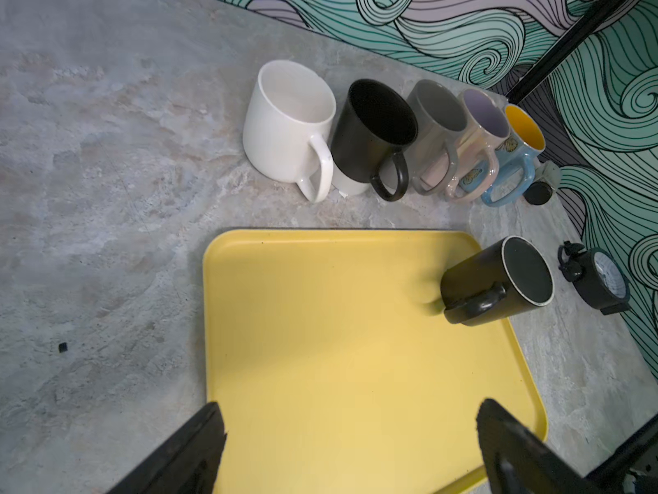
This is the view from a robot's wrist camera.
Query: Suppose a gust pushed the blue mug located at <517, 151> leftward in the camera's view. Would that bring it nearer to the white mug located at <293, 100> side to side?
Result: yes
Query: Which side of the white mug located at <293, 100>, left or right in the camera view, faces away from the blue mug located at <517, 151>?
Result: left
